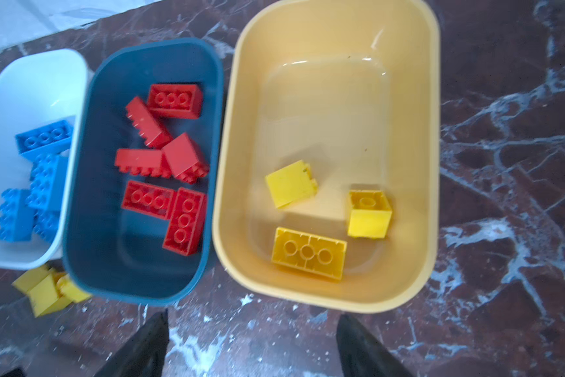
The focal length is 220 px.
The forward distance from the fingertips along the gripper's pointing direction to the yellow lego at (306, 251) is 105mm.
The forward distance from the fingertips along the gripper's pointing direction to the yellow tub at (334, 98) is 200mm.
The forward distance from the fingertips along the gripper's pointing direction to the yellow brick at (369, 205) is 116mm.
In my own camera frame, to point at the yellow tub at (334, 98) I have to go up.
To line the gripper up with the yellow brick at (369, 205), it needs to move 108mm right.
